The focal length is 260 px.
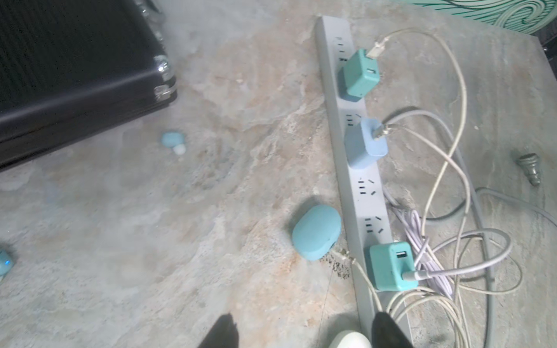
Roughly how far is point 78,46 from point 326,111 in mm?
270

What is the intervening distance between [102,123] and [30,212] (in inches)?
3.73

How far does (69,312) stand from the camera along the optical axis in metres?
0.24

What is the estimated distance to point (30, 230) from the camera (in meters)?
0.25

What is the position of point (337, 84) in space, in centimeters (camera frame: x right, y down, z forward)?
(8.0, -11.2, 34.1)

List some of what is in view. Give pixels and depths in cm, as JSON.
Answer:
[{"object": "light blue charger", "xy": [364, 142], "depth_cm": 27.5}, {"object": "teal charger", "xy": [359, 75], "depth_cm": 29.8}]

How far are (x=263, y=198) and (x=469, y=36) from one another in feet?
1.80

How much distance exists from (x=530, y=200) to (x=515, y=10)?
1.355ft

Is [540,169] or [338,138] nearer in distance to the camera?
[338,138]

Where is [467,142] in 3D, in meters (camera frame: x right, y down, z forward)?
(0.319, -0.049, 0.409)

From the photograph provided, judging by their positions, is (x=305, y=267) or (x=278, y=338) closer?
(x=278, y=338)

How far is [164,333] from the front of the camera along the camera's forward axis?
0.25 m

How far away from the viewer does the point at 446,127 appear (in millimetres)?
377

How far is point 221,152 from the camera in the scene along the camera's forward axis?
1.021 ft

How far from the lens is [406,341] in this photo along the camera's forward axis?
7.4cm

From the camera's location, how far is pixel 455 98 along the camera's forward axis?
436 millimetres

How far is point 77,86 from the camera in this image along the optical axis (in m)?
0.24

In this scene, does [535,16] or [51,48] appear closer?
[51,48]
